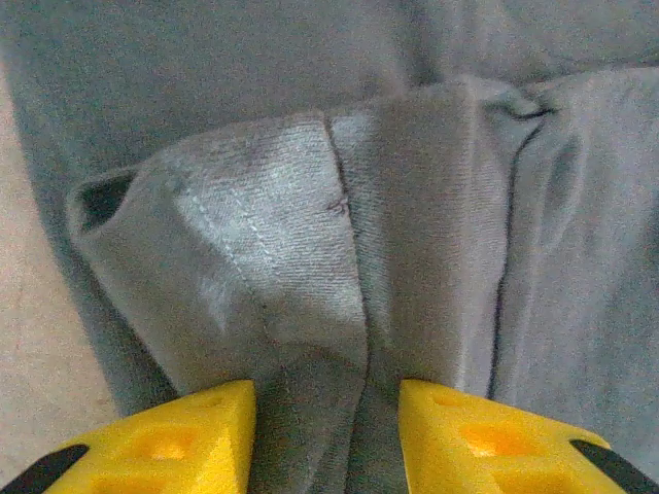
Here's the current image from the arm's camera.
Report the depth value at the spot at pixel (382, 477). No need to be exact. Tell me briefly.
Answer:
Around 0.10 metres.
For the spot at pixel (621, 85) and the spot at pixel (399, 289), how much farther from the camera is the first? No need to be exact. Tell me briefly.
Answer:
0.05 metres farther.
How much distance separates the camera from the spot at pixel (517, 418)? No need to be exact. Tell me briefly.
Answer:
Roughly 0.07 metres from the viewpoint.
